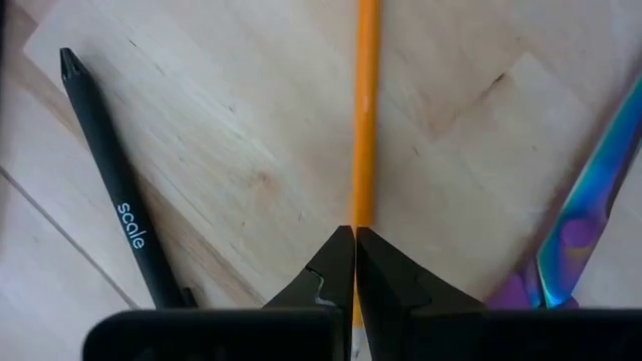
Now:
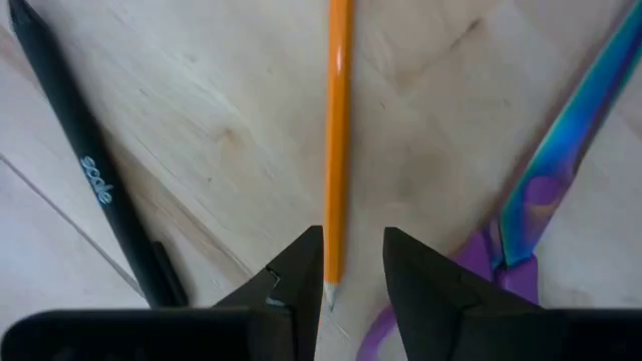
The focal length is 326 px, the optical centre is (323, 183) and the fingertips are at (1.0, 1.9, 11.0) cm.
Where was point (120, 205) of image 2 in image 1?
[152, 249]
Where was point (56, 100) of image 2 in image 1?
[98, 148]
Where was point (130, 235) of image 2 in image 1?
[159, 279]
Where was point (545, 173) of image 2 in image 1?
[579, 216]
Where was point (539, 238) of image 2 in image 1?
[577, 280]
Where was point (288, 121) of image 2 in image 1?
[322, 166]
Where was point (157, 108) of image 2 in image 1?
[195, 155]
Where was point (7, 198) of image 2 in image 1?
[35, 241]
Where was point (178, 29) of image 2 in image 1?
[218, 81]
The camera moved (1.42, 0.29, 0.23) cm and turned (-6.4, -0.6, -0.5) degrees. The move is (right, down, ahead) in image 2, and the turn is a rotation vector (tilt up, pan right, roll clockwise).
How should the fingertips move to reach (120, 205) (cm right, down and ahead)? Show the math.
Match in image 1: (152, 249)
Lens distortion: small
With the camera's turn undone = (152, 249) rotated by (6.4, 0.6, 0.5) degrees = (159, 210)
Disparity in x = 159 - 120 = 39 px
Pixels from centre = 159 - 323 = -164 px
Depth = (focal length * move right - pixels from centre * move ahead) / disparity = (326 * 1.42 - (-164) * 0.23) / 39 = (462.92 - (-37.72)) / 39 = 500.64 / 39 = 12.8 cm
Right of the camera = (x - centre x) * depth / focal length = (120 - 323) * 12.8 / 326 = -8.0 cm
Down from the camera = (y - centre y) * depth / focal length = (205 - 183) * 12.8 / 326 = 0.9 cm
Offset = (right, down, depth) - fingertips = (-8.0, 0.9, 12.8) - (1.0, 1.9, 11.0) = (-9.0, -1.0, 1.8) cm
Between the fingers? no
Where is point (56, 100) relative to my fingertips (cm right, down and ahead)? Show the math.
Match in image 1: (98, 148)
Lens distortion: small
With the camera's turn undone = (98, 148) rotated by (6.4, 0.6, 0.5) degrees = (99, 109)
Disparity in x = 99 - 56 = 43 px
Pixels from centre = 99 - 323 = -224 px
Depth = (focal length * move right - pixels from centre * move ahead) / disparity = (326 * 1.42 - (-224) * 0.23) / 43 = (462.92 - (-51.52)) / 43 = 514.44 / 43 = 12.0 cm
Right of the camera: about -10.0 cm
Down from the camera: about -3.1 cm
Offset = (right, down, depth) - fingertips = (-10.0, -3.1, 12.0) - (1.0, 1.9, 11.0) = (-11.0, -5.0, 1.0) cm
Between the fingers? no
